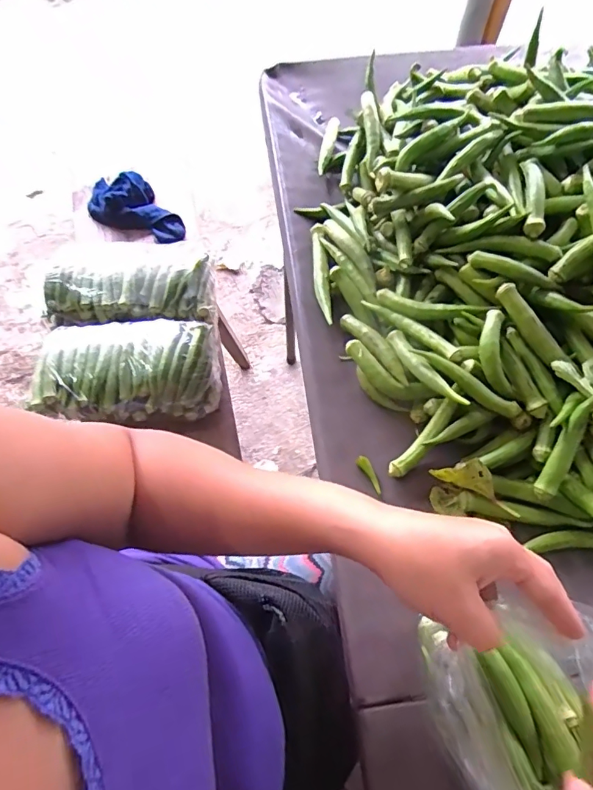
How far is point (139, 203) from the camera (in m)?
0.94
